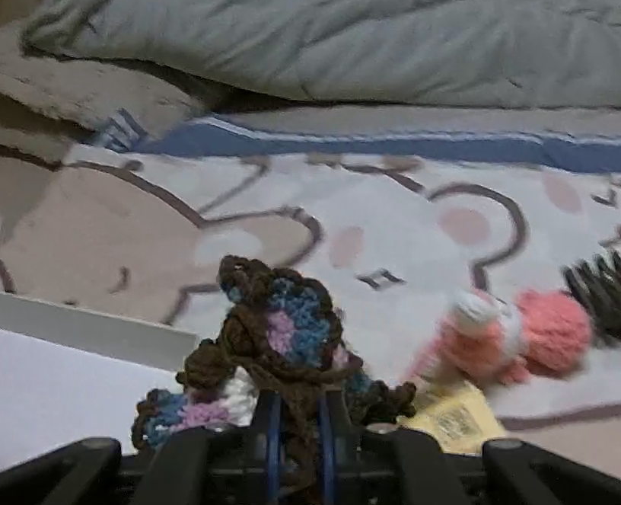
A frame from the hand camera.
From the viewpoint of this photo, pixel [474, 130] is 0.63 metres away.
Pixel [434, 217] lies at a distance from pixel [254, 472] of about 0.43 metres.
Measured from the camera, pixel [254, 472] is 0.09 metres away.
